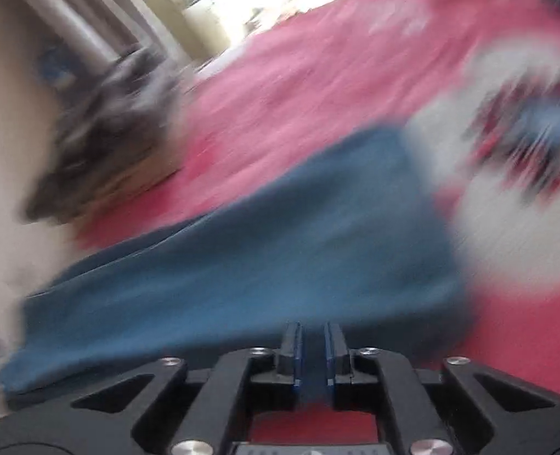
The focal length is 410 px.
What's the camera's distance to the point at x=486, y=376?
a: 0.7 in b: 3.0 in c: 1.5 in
b
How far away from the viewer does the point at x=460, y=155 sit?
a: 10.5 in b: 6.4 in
a
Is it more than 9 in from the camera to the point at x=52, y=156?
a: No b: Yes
b
